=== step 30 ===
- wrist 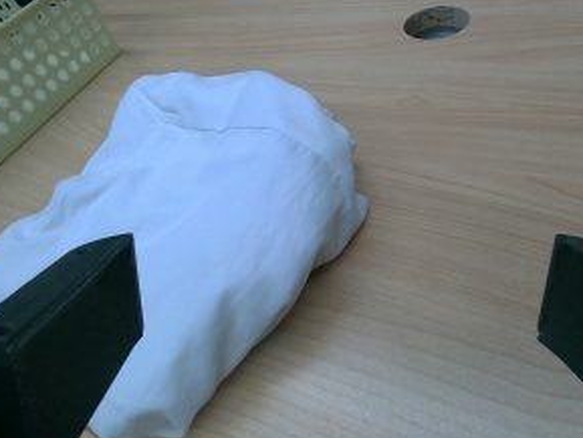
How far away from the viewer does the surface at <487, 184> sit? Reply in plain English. 23.2 cm.
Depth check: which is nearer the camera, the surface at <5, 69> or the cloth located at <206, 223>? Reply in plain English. It looks like the cloth located at <206, 223> is nearer.
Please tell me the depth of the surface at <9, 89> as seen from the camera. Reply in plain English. Maybe 37.1 cm.
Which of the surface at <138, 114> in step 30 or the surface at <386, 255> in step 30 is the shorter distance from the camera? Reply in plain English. The surface at <386, 255> in step 30 is closer to the camera.
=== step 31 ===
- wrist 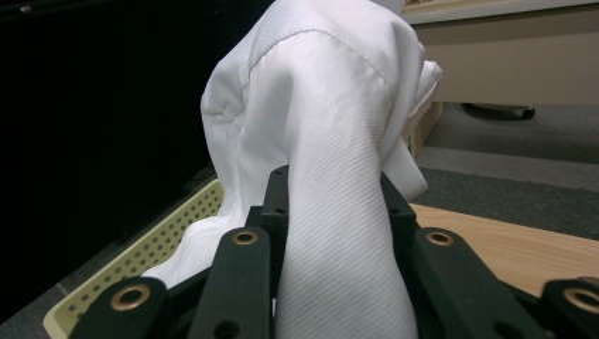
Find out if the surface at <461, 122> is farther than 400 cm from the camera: No.
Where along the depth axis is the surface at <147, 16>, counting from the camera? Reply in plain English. About 113.9 cm from the camera.
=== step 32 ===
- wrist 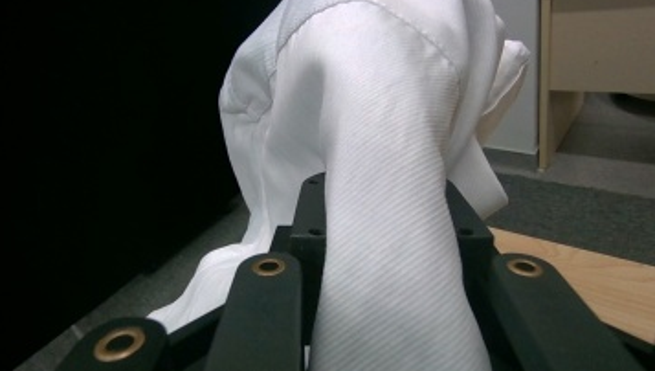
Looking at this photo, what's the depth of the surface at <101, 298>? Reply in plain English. The camera is 120.9 cm from the surface at <101, 298>.
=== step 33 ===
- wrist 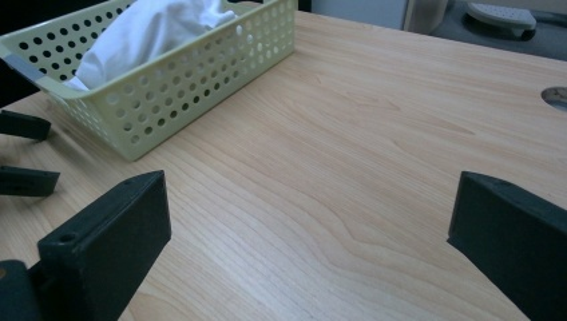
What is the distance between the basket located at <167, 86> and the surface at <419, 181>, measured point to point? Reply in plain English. Looks like 24.0 cm.
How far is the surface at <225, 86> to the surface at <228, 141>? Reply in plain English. Just about 7.7 cm.
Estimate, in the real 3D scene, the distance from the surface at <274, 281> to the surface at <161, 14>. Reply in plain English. Approximately 23.6 cm.
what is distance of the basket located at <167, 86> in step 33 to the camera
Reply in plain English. The depth is 27.3 cm.
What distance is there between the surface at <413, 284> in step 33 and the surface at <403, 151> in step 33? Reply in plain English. That's roughly 12.2 cm.
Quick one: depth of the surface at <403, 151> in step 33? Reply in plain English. The depth is 26.5 cm.
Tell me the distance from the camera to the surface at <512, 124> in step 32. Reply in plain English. Depth: 147.9 cm.
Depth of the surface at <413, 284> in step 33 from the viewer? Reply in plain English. 18.4 cm or so.
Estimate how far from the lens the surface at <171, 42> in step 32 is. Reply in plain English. Around 112.5 cm.
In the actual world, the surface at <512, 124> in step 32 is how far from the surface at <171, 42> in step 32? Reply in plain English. roughly 120.5 cm
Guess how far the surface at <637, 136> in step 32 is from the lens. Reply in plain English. I'd estimate 151.9 cm.
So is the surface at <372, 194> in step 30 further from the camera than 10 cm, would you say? Yes.
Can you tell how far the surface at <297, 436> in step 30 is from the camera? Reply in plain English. It's 17.8 cm away.
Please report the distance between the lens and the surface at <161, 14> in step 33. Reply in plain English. 24.9 cm, roughly.
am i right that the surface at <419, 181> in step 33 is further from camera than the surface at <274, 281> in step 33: Yes.
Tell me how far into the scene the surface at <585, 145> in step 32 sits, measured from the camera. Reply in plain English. 155.4 cm, roughly.
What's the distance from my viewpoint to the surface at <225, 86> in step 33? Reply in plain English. That's 33.4 cm.
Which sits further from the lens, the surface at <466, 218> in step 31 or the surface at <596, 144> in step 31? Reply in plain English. My answer is the surface at <596, 144> in step 31.
